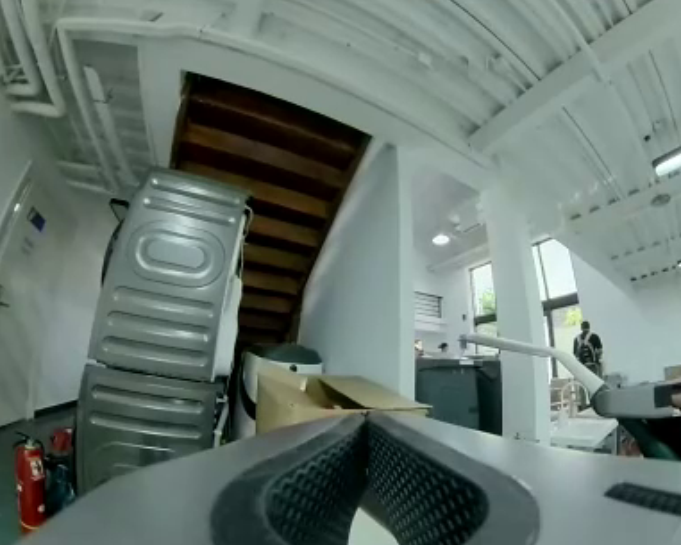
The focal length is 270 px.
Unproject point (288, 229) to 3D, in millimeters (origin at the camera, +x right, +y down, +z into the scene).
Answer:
(-415, -345, 2138)

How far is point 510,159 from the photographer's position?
1930 millimetres

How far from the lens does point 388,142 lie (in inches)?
65.05

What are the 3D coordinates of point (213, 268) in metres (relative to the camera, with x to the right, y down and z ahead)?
(-0.507, -0.017, 1.031)

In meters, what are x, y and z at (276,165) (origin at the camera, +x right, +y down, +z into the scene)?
(-0.436, -0.725, 1.748)

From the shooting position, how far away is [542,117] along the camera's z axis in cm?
131.6

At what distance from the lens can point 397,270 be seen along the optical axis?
1386 mm

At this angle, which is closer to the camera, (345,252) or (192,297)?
(192,297)

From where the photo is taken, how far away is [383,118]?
1.48m

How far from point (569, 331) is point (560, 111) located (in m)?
5.85

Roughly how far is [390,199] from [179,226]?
116.2 centimetres

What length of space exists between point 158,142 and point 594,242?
4.66 meters

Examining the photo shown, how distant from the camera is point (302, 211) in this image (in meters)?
2.00

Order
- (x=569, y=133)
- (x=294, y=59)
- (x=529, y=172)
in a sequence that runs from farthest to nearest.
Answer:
1. (x=529, y=172)
2. (x=569, y=133)
3. (x=294, y=59)

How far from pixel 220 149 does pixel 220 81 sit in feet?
1.44

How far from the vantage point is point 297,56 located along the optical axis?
3.848 ft

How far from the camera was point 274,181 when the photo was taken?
1907 millimetres

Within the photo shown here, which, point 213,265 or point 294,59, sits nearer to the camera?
point 213,265

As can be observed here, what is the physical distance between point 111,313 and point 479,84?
2.21m

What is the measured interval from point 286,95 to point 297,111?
30.6 cm

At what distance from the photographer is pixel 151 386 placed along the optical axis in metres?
0.80

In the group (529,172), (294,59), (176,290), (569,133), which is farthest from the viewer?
(529,172)

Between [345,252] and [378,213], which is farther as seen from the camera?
[345,252]
